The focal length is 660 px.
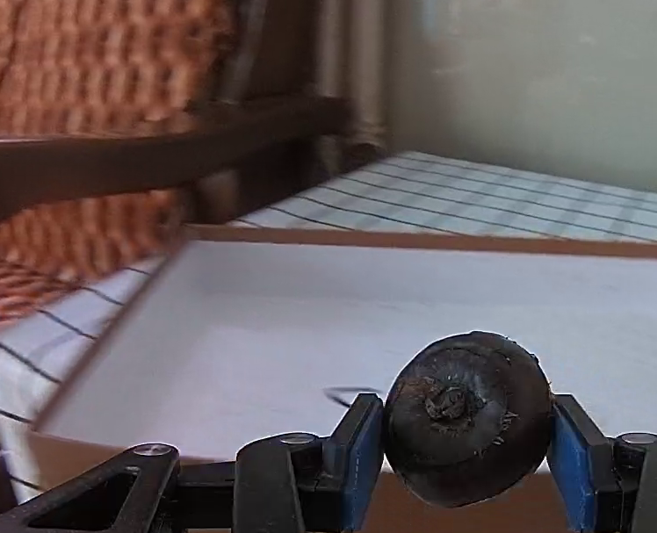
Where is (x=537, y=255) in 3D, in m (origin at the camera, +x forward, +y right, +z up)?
(0.383, 0.126, 0.006)

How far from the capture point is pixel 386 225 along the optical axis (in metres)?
0.550

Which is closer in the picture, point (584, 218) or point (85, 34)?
point (584, 218)

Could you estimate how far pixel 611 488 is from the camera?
9.1 cm

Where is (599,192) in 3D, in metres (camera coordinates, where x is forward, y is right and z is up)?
(0.637, 0.279, 0.077)

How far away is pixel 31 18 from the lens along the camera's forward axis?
3.038 ft

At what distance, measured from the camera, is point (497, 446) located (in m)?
0.123

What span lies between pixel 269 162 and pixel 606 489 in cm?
65.9

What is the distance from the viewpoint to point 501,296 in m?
0.393

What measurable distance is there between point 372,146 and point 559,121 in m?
0.240

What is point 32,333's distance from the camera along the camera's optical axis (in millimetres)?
382

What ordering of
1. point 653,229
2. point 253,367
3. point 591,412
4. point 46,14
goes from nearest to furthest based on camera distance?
point 591,412 < point 253,367 < point 653,229 < point 46,14

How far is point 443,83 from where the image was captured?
78.9 cm

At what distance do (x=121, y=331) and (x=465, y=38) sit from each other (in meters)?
0.601

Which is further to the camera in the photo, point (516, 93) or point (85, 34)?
point (85, 34)

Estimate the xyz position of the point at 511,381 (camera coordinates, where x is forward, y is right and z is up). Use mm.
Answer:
(130, 37, -24)

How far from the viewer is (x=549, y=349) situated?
348 mm

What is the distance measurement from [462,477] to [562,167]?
673mm

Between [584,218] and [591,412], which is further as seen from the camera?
[584,218]

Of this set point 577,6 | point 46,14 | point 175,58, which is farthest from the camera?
point 46,14

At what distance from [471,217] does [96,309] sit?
328mm

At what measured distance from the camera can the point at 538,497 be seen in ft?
0.657

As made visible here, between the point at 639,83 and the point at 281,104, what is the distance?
1.302 ft
